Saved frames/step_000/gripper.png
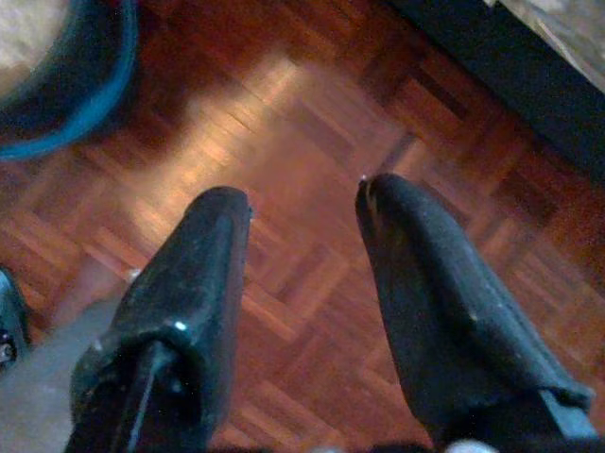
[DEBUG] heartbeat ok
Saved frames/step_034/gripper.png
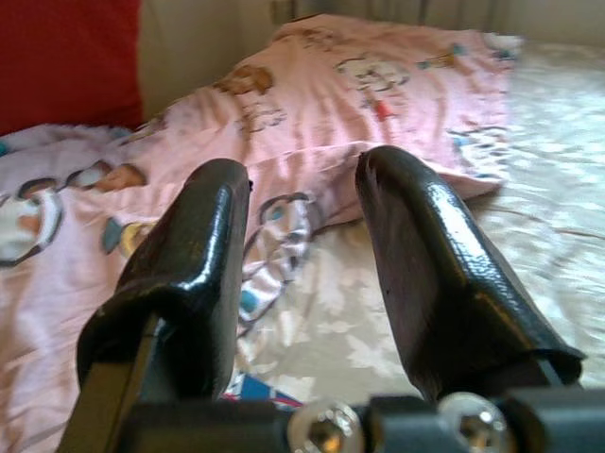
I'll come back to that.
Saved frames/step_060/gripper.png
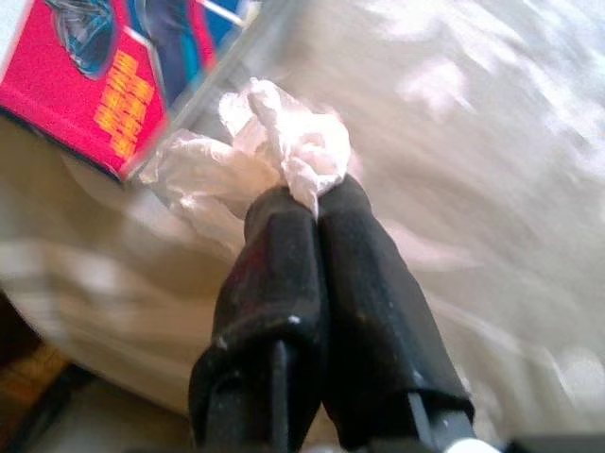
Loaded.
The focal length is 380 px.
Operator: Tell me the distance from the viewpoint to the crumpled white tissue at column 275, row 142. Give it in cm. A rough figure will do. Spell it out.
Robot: ten centimetres
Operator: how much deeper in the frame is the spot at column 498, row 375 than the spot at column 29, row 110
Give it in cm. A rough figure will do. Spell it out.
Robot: three centimetres
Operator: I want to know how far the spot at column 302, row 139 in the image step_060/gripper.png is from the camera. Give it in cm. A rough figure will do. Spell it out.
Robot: ten centimetres
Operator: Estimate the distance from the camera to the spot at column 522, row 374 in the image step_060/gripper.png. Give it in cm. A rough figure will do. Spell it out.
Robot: fourteen centimetres
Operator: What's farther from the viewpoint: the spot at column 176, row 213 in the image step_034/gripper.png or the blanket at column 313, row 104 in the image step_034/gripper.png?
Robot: the blanket at column 313, row 104 in the image step_034/gripper.png
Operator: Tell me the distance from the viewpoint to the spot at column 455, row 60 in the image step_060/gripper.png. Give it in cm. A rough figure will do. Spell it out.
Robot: fifteen centimetres
